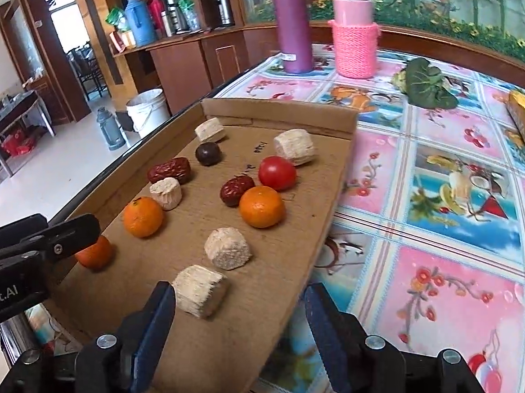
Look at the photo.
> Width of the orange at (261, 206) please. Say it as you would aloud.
Three centimetres.
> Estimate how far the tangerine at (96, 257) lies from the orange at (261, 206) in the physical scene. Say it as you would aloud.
Fourteen centimetres.
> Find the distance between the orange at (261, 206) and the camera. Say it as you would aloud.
Twenty centimetres.
